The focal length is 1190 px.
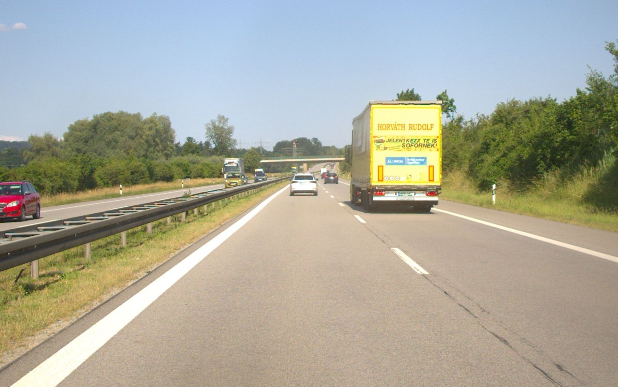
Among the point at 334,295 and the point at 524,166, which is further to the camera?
the point at 524,166

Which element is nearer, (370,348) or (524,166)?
(370,348)

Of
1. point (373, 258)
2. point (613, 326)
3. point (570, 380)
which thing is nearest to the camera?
point (570, 380)

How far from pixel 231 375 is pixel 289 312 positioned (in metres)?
3.80

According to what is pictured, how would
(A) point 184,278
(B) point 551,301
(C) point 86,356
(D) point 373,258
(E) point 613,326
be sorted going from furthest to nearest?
1. (D) point 373,258
2. (A) point 184,278
3. (B) point 551,301
4. (E) point 613,326
5. (C) point 86,356

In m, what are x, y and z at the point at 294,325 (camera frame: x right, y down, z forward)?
(-0.14, 1.28, 11.65)

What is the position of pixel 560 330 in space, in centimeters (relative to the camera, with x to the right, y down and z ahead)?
(239, 130, 1135)

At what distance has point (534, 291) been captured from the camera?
49.2 feet

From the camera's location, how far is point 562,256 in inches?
822

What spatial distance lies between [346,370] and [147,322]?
3312mm

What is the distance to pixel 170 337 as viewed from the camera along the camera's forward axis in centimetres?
1073

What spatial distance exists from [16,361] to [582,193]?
146 ft

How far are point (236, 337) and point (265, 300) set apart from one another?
296cm

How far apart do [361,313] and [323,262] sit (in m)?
6.81

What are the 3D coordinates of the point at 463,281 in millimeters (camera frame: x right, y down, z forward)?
(2110, 1190, 16242)

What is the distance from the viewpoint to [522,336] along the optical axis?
10.9 meters

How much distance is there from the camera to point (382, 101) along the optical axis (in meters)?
41.3

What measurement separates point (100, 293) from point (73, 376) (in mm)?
5551

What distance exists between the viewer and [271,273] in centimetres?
1737

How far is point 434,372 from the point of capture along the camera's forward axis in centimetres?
901

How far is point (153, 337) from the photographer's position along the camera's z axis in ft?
35.6

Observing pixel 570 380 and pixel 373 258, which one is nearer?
pixel 570 380

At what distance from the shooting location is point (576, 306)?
13.4 m
